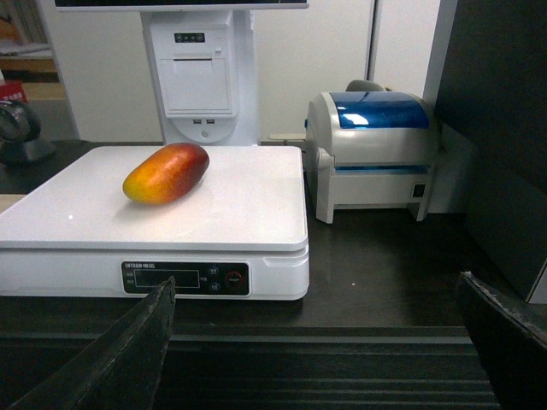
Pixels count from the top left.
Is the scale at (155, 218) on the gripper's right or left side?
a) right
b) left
b)
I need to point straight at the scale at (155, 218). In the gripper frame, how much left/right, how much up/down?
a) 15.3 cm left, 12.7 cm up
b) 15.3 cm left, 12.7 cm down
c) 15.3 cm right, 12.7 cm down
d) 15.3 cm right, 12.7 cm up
b)
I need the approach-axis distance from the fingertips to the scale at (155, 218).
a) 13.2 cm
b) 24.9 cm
b)
